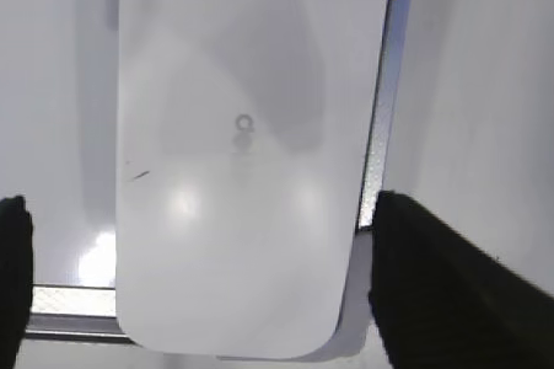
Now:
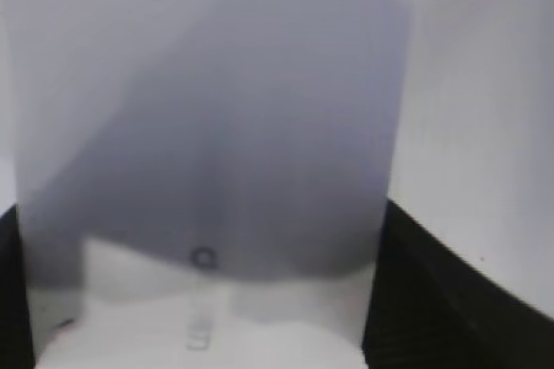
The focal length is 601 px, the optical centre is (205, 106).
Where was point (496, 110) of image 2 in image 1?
[533, 108]
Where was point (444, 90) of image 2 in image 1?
[478, 84]
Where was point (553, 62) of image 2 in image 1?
out of view
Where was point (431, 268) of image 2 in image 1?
on the gripper
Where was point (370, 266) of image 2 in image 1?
on the gripper
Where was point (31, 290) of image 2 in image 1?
on the gripper
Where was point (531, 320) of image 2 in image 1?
on the gripper
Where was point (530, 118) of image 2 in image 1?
out of view
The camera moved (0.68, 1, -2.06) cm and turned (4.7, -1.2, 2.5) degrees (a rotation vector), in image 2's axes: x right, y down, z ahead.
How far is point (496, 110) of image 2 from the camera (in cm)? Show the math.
In image 1: (533, 108)
Lens distortion: small
With the camera's turn undone = (533, 108) rotated by (-4.7, 1.2, -2.5) degrees = (551, 143)
Shift in x = 551 − 496 = 55 px
Pixels from centre = 551 − 205 = 346 px
Depth = (focal length × move right − pixels from centre × move ahead) / shift = (601 × 0.68 − 346 × (-2.06)) / 55 = (408.68 − (-712.76)) / 55 = 1121.44 / 55 = 20.4 cm
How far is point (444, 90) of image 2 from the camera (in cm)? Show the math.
In image 1: (478, 84)
Lens distortion: small
With the camera's turn undone = (478, 84) rotated by (-4.7, 1.2, -2.5) degrees = (493, 121)
Shift in x = 493 − 444 = 49 px
Pixels from centre = 493 − 205 = 288 px
Depth = (focal length × move right − pixels from centre × move ahead) / shift = (601 × 0.68 − 288 × (-2.06)) / 49 = (408.68 − (-593.28)) / 49 = 1001.96 / 49 = 20.4 cm
